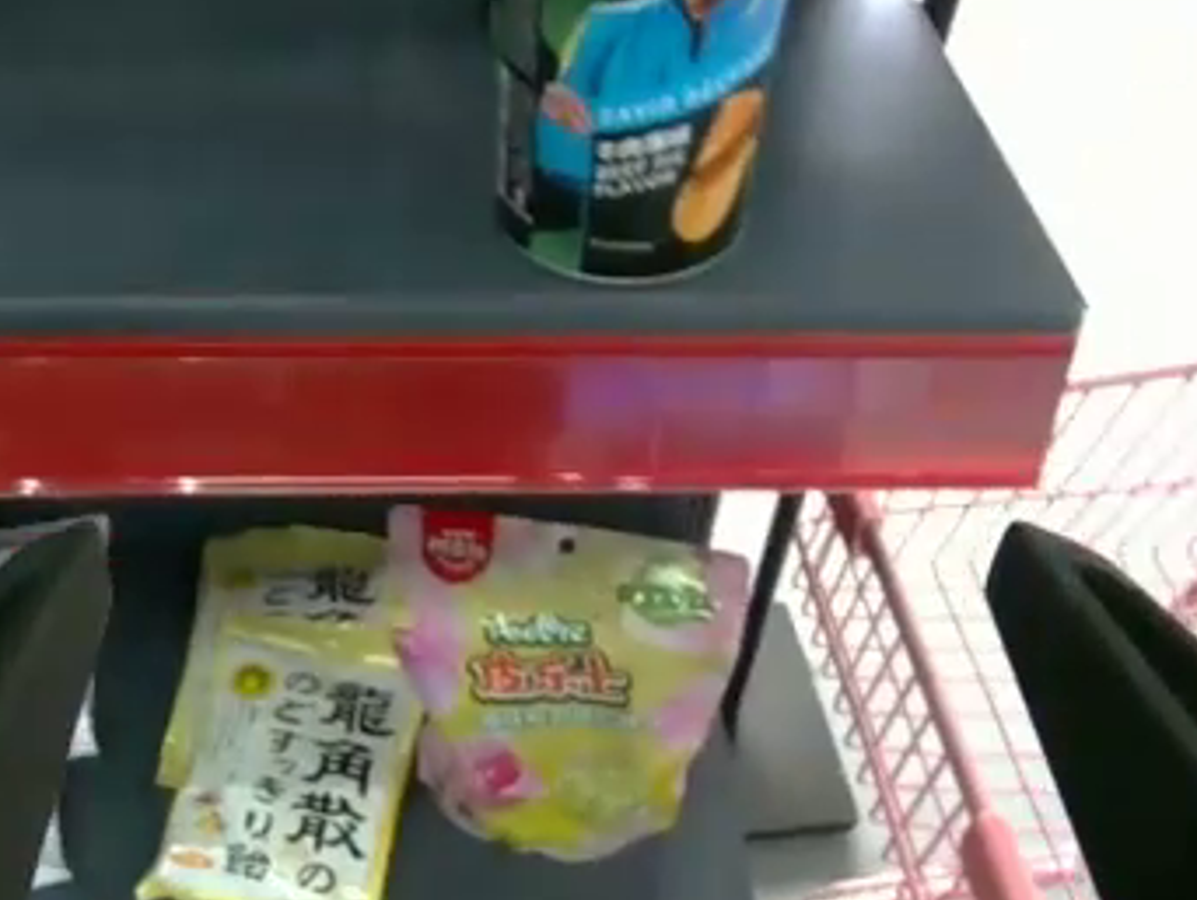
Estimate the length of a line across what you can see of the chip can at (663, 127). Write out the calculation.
True span: about 6.0 cm
Edge pixels: (498, 127), (761, 127)
Span in pixels = 761 - 498 = 263 px
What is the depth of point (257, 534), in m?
0.767
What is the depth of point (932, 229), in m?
0.297
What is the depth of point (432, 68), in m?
0.358
